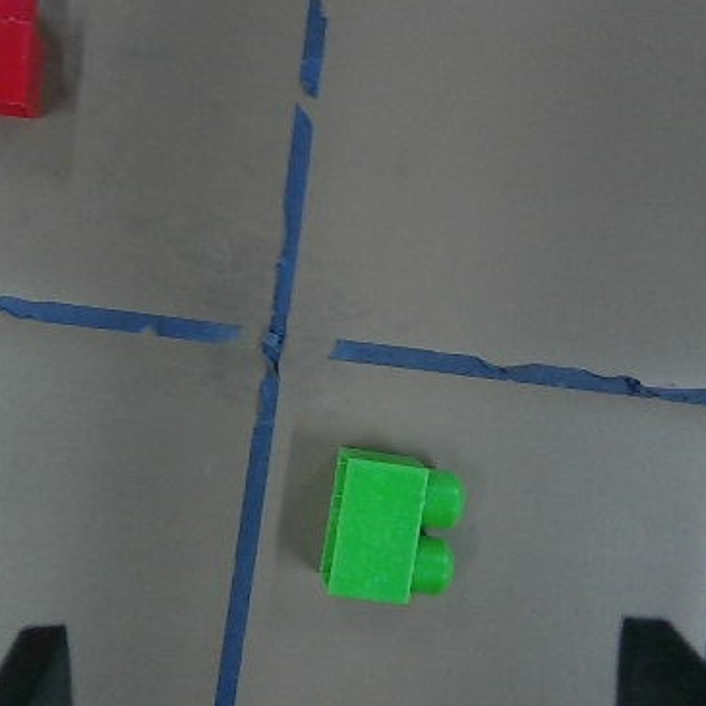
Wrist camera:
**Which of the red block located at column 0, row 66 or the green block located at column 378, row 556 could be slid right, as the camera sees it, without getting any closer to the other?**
the green block

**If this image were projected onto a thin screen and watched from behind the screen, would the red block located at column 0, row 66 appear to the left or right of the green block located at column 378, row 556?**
right

